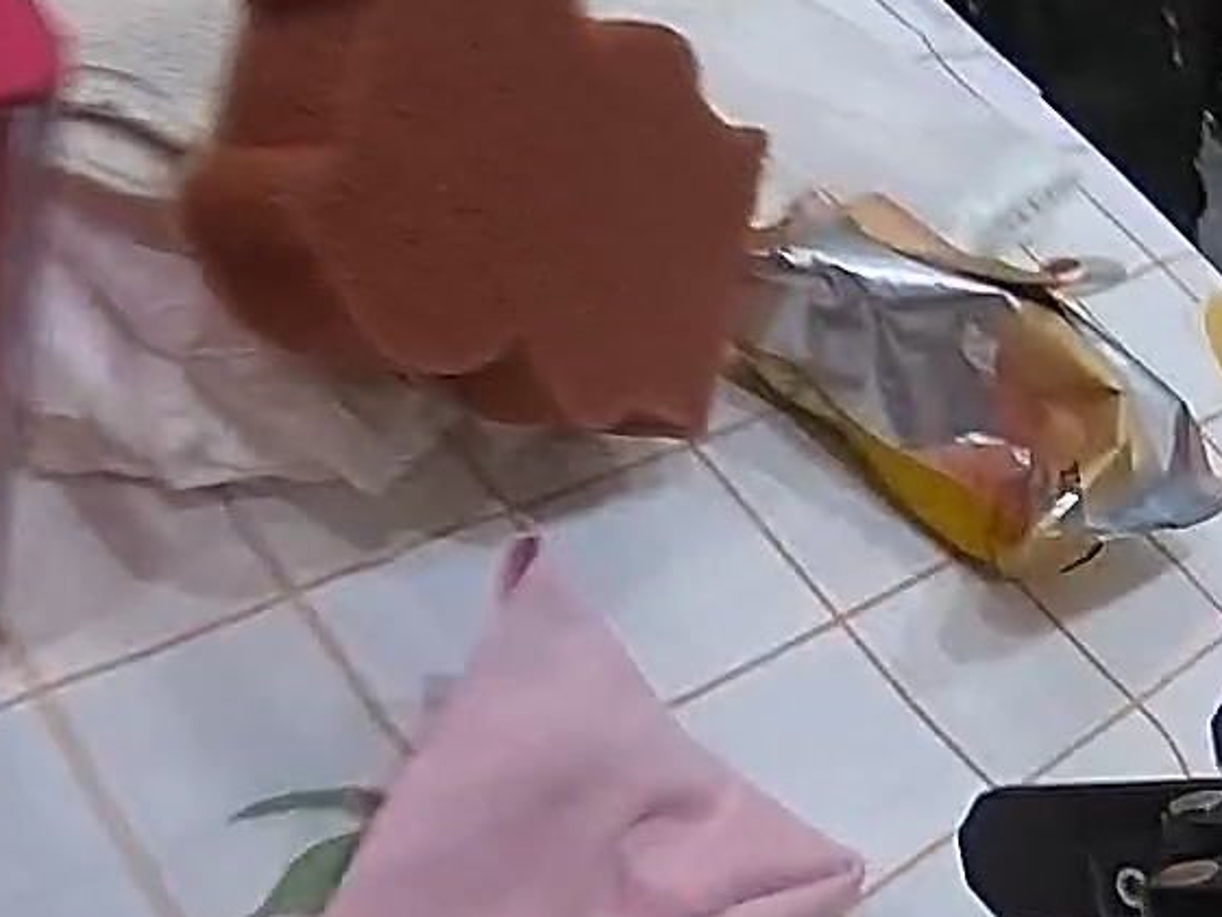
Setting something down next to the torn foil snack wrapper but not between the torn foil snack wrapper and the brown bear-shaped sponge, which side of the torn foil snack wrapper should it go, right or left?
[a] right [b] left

[a]

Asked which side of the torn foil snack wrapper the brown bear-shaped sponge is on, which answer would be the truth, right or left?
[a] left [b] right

[a]

